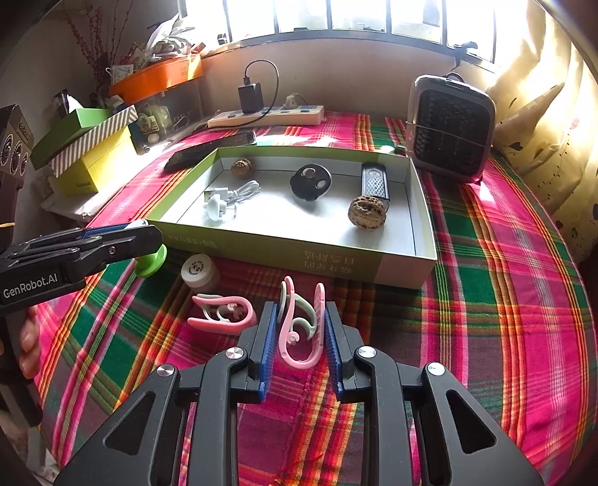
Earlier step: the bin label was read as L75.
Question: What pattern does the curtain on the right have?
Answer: The curtain has a pattern of scattered darker spots or motifs.

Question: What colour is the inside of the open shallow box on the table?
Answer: The inside of the box is white.

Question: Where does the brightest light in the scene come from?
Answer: The brightest light comes from the window at the back.

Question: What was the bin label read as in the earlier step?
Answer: The bin label was read as L75.

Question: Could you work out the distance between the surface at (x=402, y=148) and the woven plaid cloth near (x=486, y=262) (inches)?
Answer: 8.6

